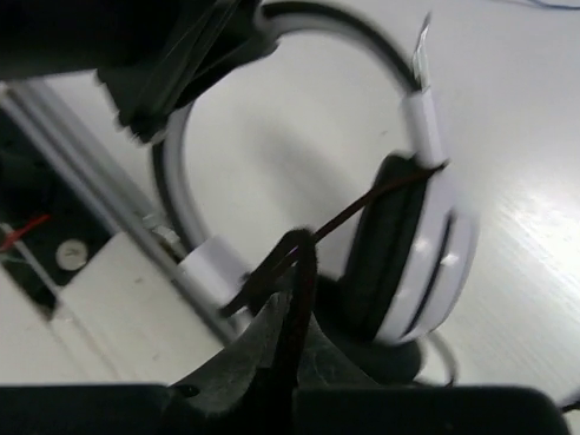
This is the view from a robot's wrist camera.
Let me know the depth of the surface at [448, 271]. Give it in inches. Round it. Approximately 9 inches.
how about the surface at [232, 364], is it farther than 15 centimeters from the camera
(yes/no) no
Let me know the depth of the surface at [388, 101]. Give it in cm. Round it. Roughly 40 centimeters.
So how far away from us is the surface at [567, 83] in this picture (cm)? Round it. Roughly 36 centimeters.
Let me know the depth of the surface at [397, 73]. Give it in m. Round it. It's 0.22 meters away.
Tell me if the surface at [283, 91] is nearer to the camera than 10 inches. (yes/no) no
